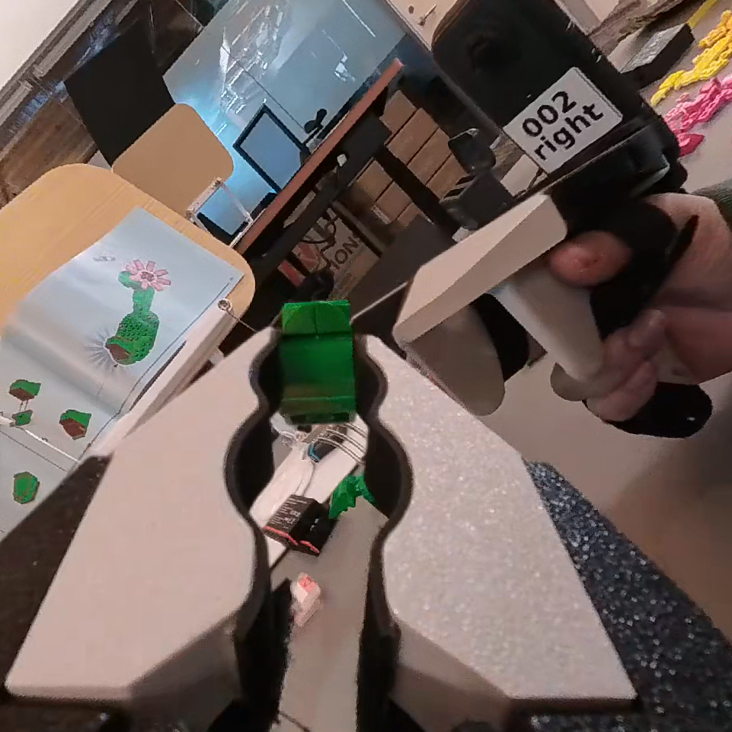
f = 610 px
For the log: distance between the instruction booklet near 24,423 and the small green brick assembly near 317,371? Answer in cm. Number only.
42.2
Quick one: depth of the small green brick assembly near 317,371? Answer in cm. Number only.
13.7
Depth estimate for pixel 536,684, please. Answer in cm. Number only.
6.4
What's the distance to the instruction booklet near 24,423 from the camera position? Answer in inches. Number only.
18.3
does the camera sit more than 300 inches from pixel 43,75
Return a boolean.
false
